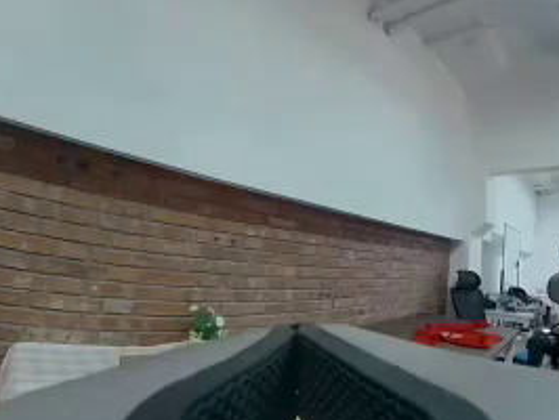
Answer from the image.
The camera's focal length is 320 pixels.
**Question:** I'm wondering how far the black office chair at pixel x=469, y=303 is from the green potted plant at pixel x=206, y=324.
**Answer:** About 256.6 cm.

